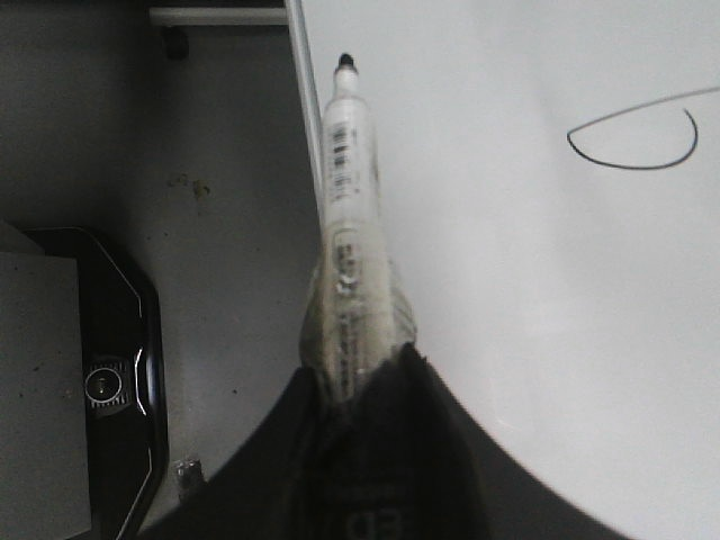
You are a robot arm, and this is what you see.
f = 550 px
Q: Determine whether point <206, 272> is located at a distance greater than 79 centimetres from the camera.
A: yes
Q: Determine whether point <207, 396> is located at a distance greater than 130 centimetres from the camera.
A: no
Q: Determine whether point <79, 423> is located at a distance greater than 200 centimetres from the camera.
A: no
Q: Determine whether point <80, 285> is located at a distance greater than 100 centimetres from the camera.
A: no
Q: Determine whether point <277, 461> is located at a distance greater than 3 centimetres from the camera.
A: yes
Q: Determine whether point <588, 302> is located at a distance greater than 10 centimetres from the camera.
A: yes
